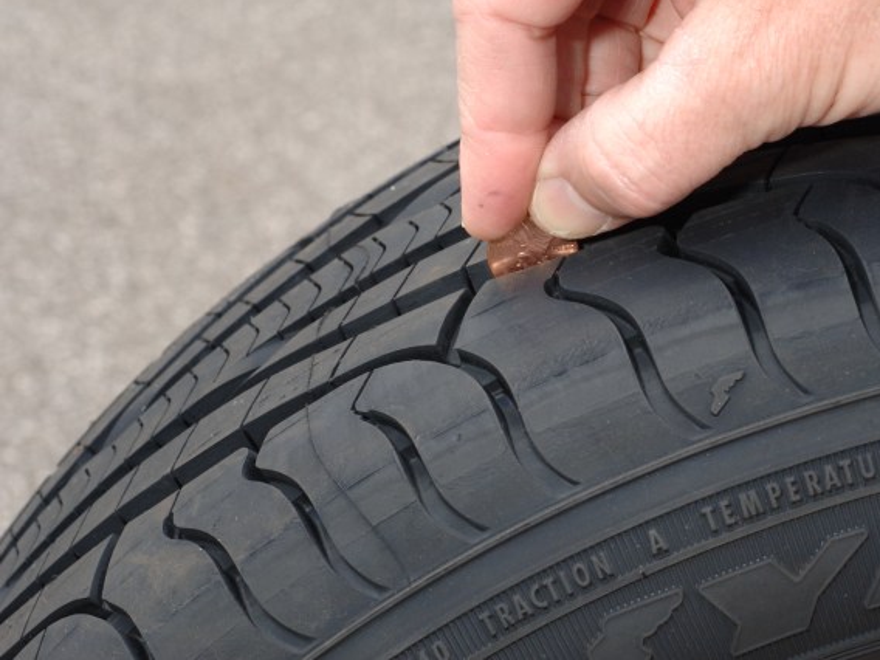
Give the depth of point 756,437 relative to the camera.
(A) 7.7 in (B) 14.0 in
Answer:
B
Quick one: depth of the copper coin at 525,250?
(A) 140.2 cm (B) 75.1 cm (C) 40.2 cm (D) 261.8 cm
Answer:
C
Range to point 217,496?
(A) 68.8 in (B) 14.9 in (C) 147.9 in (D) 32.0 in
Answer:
B
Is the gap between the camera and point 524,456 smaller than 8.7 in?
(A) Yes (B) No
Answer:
B
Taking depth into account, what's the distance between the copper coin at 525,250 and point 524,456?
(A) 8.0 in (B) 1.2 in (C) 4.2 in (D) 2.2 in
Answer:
D
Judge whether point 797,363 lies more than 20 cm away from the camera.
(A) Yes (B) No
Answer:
A
